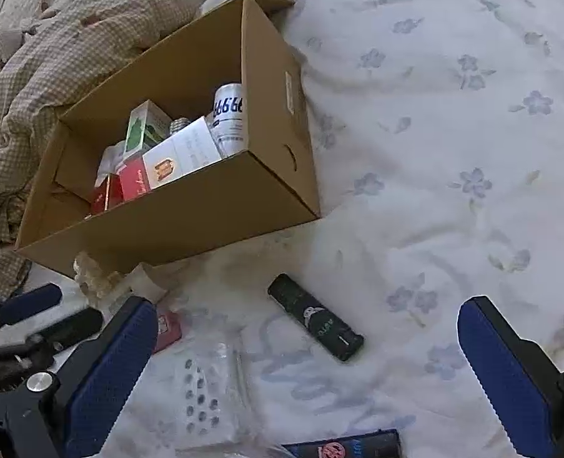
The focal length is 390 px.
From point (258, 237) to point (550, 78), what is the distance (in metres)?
0.250

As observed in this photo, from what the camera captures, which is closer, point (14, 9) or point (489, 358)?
point (489, 358)

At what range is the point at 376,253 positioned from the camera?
0.239 metres

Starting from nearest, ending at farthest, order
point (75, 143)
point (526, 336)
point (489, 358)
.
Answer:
point (489, 358) < point (526, 336) < point (75, 143)

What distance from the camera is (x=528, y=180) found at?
201 millimetres

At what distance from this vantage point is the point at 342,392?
8.27 inches

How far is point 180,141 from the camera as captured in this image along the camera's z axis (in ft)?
0.935

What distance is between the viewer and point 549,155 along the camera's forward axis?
0.649ft

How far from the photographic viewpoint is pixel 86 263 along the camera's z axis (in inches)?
11.60

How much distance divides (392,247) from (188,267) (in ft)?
0.557

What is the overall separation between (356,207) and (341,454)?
6.34 inches

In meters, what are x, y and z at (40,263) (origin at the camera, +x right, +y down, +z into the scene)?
(-0.241, 0.041, 0.329)

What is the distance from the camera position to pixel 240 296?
27.7 cm

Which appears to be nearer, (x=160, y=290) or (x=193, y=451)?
(x=193, y=451)

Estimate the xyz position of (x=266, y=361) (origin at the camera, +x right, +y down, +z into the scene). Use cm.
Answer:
(-1.1, 8.8, 24.4)

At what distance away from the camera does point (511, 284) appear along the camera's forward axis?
18.3 cm

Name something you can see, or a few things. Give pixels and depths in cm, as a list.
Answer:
- bed [521,125]: 21.6 cm
- blister pack [206,393]: 25.2 cm

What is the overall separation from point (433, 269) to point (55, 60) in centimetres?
48.3
